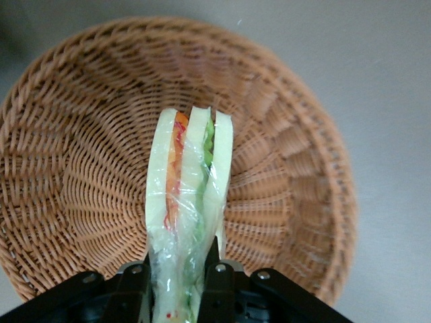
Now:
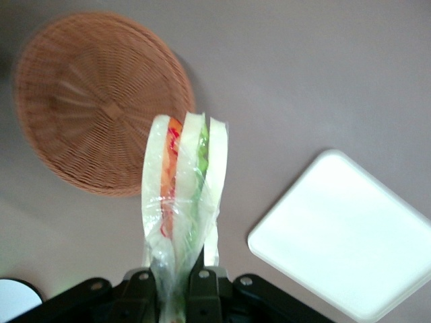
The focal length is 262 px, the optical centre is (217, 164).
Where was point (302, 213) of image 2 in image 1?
out of view
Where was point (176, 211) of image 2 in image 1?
moved
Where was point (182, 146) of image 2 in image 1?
moved
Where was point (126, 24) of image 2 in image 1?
[286, 81]
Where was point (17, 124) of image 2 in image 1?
out of view
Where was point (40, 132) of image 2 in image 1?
[15, 189]
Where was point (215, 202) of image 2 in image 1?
moved
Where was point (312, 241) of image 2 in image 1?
out of view
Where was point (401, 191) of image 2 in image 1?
out of view
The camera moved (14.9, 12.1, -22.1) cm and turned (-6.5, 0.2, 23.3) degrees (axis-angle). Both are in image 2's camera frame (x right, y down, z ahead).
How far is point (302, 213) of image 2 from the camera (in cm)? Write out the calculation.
In image 1: out of view, so can't triangulate
Depth ≈ 52.5 cm
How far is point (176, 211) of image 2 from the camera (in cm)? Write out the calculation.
In image 1: it moved, so can't triangulate
Depth ≈ 14.2 cm
